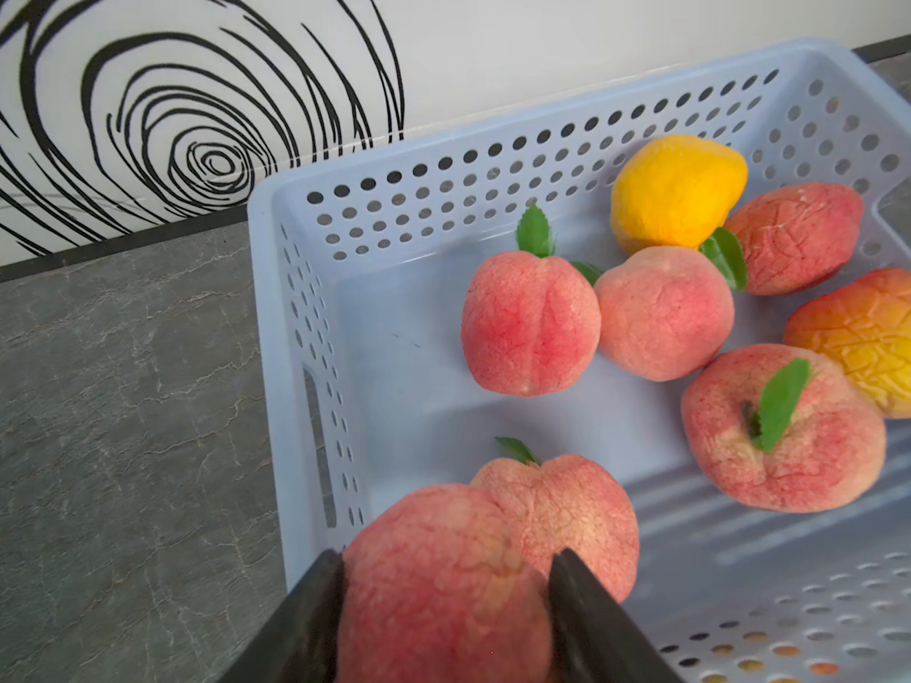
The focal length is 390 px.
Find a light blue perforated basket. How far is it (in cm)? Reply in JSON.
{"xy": [852, 596], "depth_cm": 16.3}
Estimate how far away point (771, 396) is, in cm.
15.1
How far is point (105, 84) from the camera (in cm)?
24.1
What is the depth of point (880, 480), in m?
0.208
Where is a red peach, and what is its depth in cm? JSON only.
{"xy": [446, 620], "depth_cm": 7.6}
